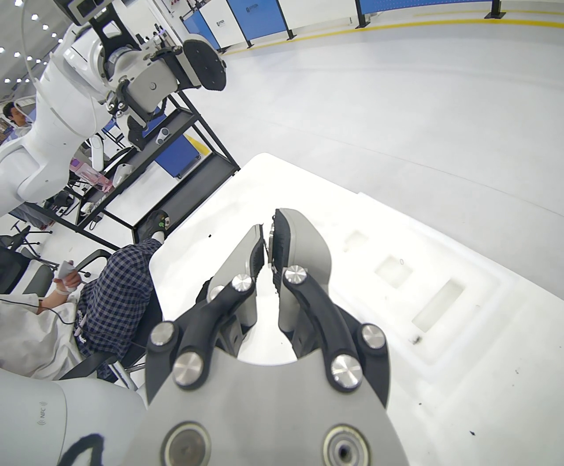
Assess if point (162, 298) is at a larger distance from the camera than point (330, 147). Answer: no
Identify the one closer to the camera: point (216, 39) or the black rack seen at (207, 170). Tell me briefly. Answer: It looks like the black rack seen at (207, 170) is nearer.
what's the gap in depth from point (109, 245) to point (180, 202)
Tell me briefly. Answer: Estimated 0.26 meters.
Check whether point (250, 132) lies at a greater depth than point (277, 253). Answer: yes
how far apart point (277, 253) and the black rack seen at (207, 170)
Tell me briefly. Answer: My estimate is 1.39 meters.
Give me the direct distance from point (180, 202) to point (109, 245). Tell me briefly. Answer: I get 0.44 meters.
